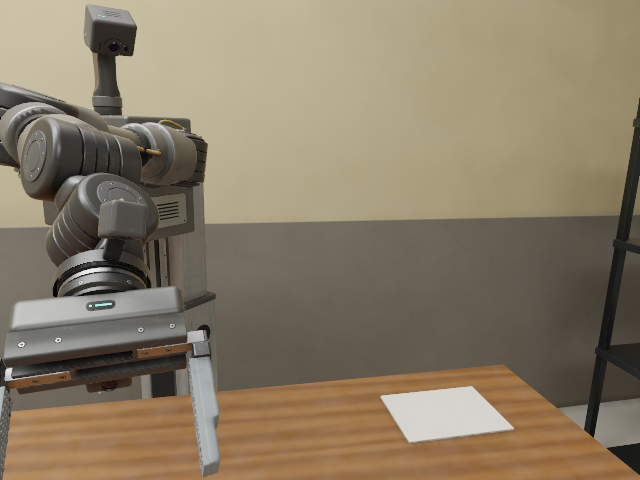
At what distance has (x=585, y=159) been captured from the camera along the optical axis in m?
2.214

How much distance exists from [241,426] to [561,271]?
1.868 meters

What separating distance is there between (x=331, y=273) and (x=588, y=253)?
1259 mm

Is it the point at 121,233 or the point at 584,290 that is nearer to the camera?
the point at 121,233

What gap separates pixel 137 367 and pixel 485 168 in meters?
2.010

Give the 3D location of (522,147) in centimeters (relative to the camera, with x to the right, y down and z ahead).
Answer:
(90.5, -41.3, 212.9)

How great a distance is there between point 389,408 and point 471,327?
53.22 inches

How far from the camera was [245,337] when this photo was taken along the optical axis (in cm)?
198.2

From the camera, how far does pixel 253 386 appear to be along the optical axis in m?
2.041

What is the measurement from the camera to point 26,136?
454 millimetres

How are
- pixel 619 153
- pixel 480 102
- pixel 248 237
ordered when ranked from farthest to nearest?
pixel 619 153
pixel 480 102
pixel 248 237

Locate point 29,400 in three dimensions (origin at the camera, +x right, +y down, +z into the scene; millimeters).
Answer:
(-1126, 622, 1846)

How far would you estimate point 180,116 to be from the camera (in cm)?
178.9

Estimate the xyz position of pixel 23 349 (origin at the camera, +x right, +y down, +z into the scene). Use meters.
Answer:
(-0.187, 0.069, 0.301)

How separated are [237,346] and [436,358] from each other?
3.018 feet

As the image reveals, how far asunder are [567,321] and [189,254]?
6.296 ft

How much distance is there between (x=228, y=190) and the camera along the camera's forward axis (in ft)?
6.199

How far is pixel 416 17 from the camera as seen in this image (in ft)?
6.224

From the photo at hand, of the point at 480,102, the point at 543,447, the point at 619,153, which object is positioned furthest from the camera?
the point at 619,153

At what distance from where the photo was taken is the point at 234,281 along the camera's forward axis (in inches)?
75.48

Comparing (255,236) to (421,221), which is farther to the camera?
(421,221)

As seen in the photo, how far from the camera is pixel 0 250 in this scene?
1703 mm

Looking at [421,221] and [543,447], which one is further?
[421,221]
